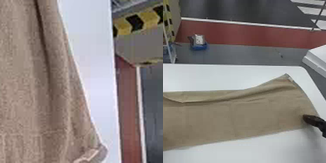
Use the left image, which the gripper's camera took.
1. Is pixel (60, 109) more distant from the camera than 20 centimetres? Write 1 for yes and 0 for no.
1
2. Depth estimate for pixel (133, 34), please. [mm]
2497 millimetres.
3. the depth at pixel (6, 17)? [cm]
32 centimetres.
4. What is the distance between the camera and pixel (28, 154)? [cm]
31 centimetres.
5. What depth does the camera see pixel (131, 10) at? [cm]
230 centimetres.
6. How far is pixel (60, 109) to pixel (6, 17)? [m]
0.12 metres.
